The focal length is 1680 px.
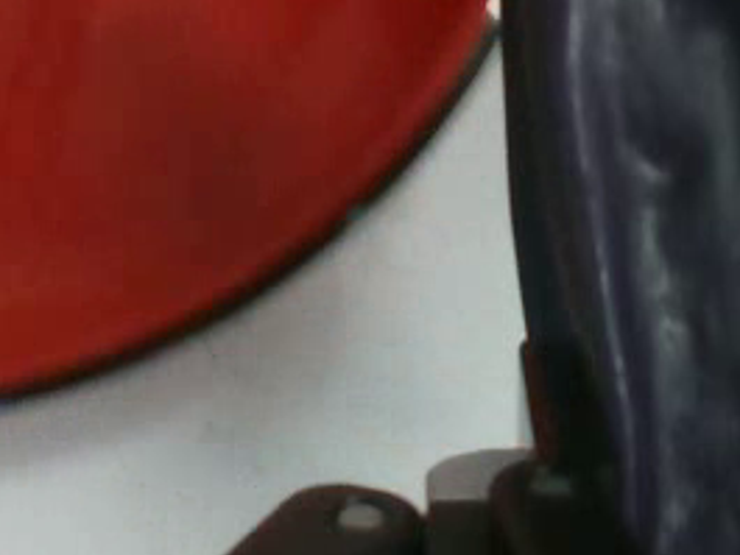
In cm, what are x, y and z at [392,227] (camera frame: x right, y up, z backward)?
(0.4, 1.0, -32.5)

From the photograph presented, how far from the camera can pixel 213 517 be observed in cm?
31.6

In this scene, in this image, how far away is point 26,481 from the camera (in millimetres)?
321

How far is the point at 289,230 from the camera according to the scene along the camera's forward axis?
0.299 meters

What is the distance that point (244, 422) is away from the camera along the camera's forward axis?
32.0cm

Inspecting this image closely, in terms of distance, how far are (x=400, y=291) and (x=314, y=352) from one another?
20mm

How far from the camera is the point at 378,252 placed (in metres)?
0.325

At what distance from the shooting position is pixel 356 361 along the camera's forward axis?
0.321 m

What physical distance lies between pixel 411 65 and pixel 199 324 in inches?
2.58

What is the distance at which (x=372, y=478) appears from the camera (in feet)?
1.035

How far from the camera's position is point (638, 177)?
0.160 m

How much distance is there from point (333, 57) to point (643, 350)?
18.4 cm

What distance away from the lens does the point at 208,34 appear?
336mm

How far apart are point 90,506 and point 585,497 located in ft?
0.658

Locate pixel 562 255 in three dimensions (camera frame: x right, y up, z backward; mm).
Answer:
(18, 2, -161)

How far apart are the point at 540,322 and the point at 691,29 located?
32 mm

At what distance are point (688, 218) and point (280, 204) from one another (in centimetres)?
16.4

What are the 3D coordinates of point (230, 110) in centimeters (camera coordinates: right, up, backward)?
(-2.8, 3.3, -33.2)
